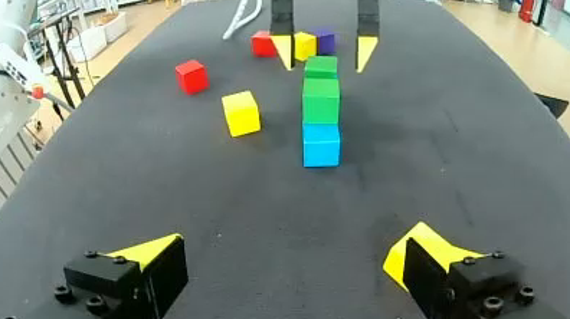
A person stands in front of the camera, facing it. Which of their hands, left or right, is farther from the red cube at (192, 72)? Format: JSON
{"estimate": "left"}

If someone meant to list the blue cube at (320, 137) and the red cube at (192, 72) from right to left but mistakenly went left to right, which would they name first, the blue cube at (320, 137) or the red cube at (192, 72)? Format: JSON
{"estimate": "the red cube"}

